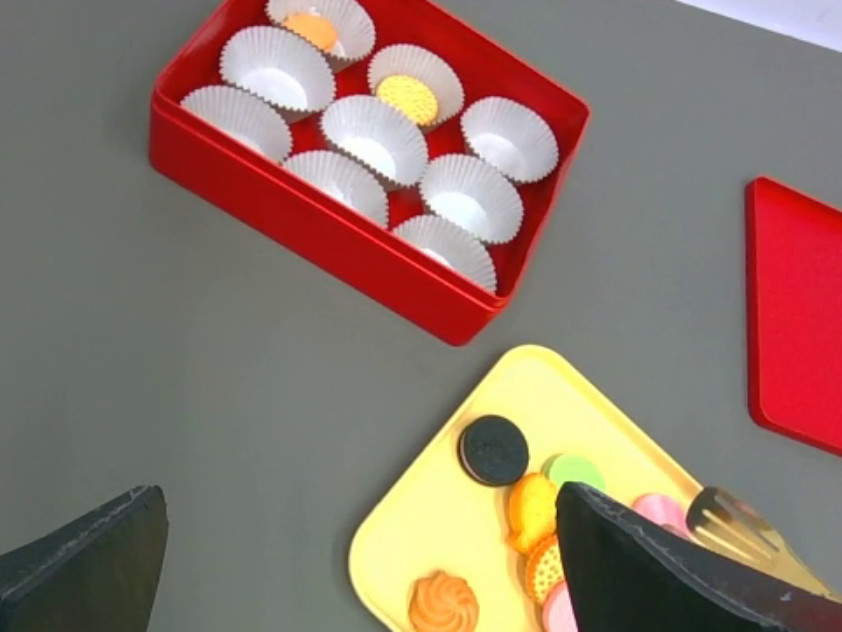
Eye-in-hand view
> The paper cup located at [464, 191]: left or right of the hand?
right
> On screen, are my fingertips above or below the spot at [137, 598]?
above
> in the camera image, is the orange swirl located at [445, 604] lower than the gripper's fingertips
yep
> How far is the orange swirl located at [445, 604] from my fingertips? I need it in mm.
around 258 millimetres
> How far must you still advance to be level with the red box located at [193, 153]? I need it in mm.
around 300 millimetres
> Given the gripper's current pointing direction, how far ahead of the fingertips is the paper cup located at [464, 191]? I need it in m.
around 0.354 metres
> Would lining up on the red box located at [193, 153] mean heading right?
nope
